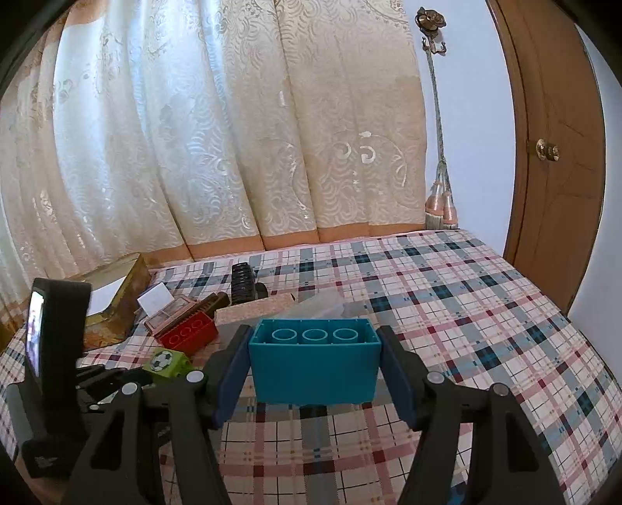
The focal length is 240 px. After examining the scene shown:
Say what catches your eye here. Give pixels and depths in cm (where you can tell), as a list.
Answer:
- teal plastic brick (315, 369): 10.3 cm
- brown wooden door (556, 155)
- tasselled tie-back cord (439, 155)

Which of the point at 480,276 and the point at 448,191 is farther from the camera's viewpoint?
the point at 448,191

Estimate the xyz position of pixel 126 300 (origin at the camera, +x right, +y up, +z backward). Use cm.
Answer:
(-27.5, -4.8, -26.8)

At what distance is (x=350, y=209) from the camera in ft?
1.282

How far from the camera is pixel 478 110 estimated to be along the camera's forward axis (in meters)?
0.343

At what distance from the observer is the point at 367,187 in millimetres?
370

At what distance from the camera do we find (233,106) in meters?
0.291

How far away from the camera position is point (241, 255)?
15.97 inches

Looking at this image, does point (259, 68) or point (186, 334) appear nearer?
point (186, 334)

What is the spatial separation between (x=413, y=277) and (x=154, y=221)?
17.56 inches

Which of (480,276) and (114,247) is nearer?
(480,276)

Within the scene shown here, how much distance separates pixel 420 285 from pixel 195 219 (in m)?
0.378

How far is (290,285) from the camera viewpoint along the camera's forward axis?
32.1 centimetres

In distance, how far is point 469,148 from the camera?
38.9 cm

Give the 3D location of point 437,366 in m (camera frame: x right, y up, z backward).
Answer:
(0.110, -0.088, -0.179)

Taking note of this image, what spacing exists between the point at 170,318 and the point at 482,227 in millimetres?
669

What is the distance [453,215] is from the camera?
1.428 ft

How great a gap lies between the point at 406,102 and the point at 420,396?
1.286ft
